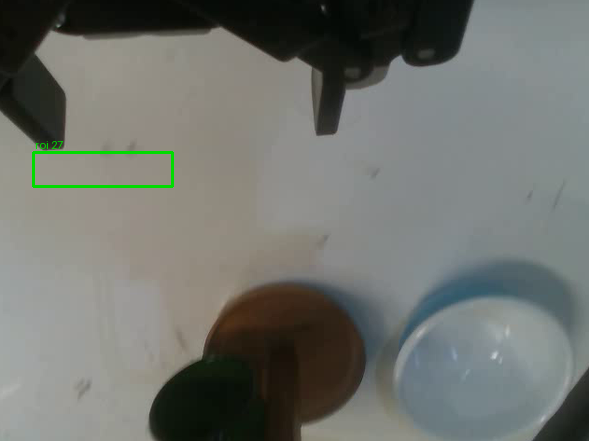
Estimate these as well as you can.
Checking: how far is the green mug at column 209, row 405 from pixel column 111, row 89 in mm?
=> 253 millimeters
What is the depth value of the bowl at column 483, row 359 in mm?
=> 519 millimeters
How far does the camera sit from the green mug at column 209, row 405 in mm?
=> 398 millimeters
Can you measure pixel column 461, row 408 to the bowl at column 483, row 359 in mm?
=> 50 millimeters
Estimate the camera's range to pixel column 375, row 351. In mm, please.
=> 531 millimeters
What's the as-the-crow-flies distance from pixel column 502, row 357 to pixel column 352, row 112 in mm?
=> 262 millimeters
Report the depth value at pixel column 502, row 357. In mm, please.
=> 515 millimeters
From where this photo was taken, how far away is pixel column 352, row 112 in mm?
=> 452 millimeters
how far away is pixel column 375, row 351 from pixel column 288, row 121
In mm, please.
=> 231 millimeters
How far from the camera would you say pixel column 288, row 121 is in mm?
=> 455 millimeters
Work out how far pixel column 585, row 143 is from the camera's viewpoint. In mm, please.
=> 463 millimeters
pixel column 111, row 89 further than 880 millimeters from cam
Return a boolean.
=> false
